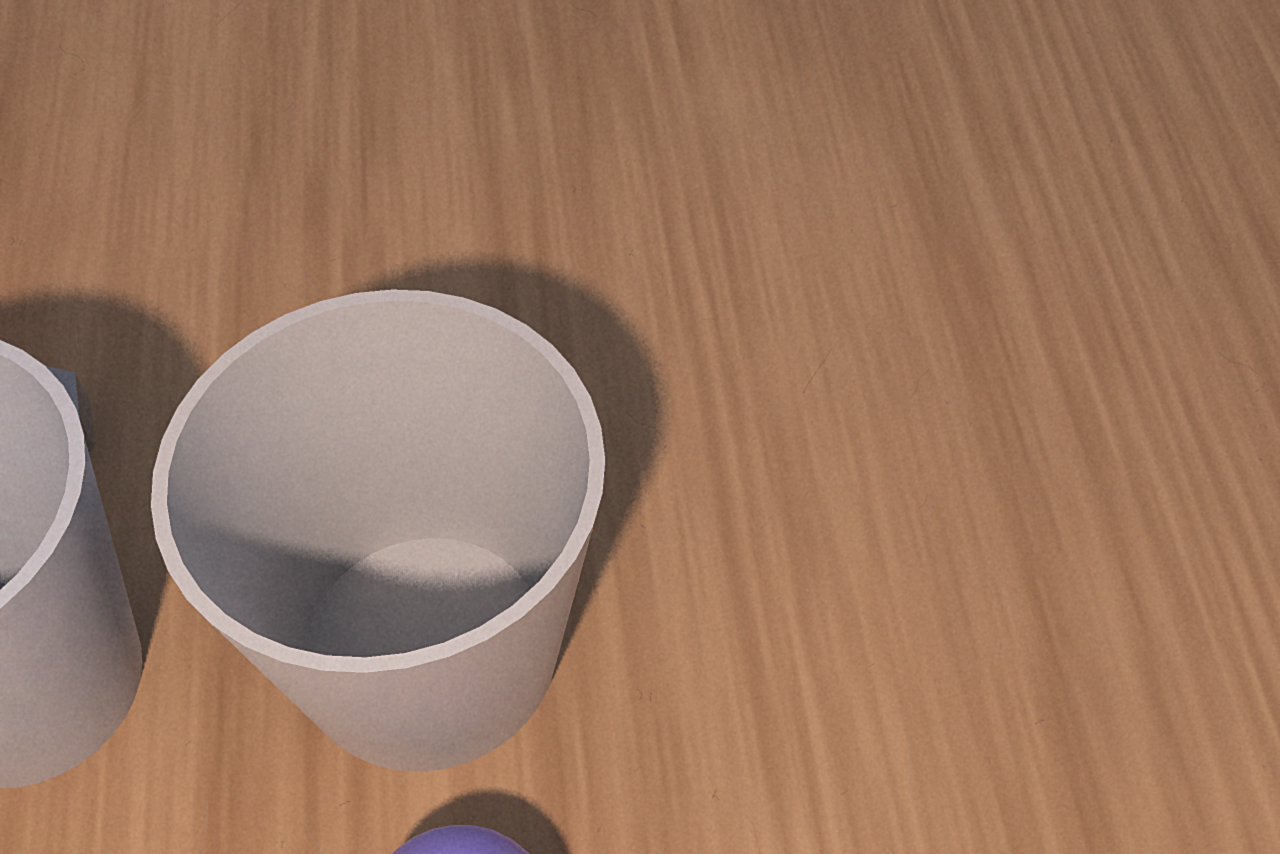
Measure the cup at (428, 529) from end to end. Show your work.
Real size ≈ 9.2 cm
Opposite edges: (236, 344), (557, 653)
Size in the image = √((557 − 236)² + (653 − 344)²) = 446 px
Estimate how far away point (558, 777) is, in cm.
35.5
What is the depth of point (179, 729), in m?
0.362
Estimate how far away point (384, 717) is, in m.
0.311
